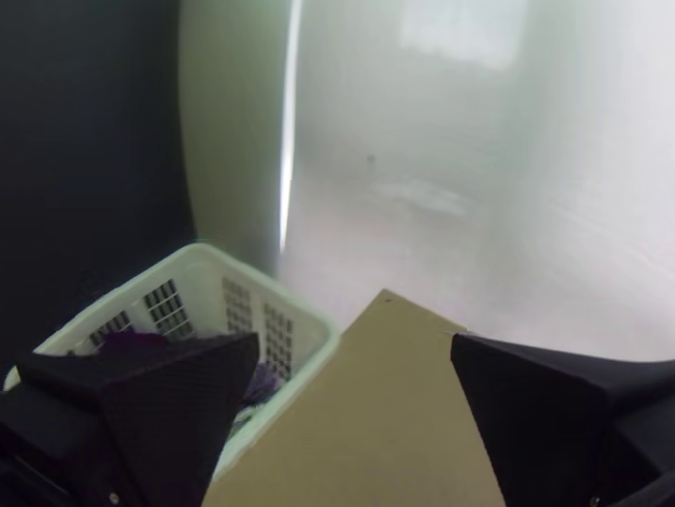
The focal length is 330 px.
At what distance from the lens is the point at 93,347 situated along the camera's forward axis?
0.49 metres

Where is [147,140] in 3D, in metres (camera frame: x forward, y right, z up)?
(0.964, -0.680, 0.401)

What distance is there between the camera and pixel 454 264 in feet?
2.08

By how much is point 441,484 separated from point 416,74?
0.64m

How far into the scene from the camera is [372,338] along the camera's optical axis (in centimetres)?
51.0

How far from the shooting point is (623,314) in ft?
1.42

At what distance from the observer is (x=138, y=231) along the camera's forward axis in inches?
43.10

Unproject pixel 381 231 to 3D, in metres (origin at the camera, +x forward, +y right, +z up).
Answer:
(0.711, 0.097, 0.049)

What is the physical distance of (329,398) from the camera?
1.376 feet

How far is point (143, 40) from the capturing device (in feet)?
2.44

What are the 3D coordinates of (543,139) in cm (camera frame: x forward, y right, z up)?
(42.6, 33.1, 18.7)

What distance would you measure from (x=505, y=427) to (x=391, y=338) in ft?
1.50

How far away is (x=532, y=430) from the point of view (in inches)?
2.25

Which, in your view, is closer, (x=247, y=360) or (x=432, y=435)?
(x=247, y=360)

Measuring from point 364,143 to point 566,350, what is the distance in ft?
2.00

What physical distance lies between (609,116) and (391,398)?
1.804ft

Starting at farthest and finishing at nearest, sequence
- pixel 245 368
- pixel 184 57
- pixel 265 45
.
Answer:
pixel 184 57, pixel 265 45, pixel 245 368

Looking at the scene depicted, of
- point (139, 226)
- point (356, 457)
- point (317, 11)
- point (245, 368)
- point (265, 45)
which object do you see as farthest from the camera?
point (139, 226)

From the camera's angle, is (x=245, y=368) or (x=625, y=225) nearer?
(x=245, y=368)

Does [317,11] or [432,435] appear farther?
[317,11]

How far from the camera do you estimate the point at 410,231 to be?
66.5 centimetres

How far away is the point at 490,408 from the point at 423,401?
392mm

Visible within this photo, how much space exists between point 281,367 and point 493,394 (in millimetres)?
621
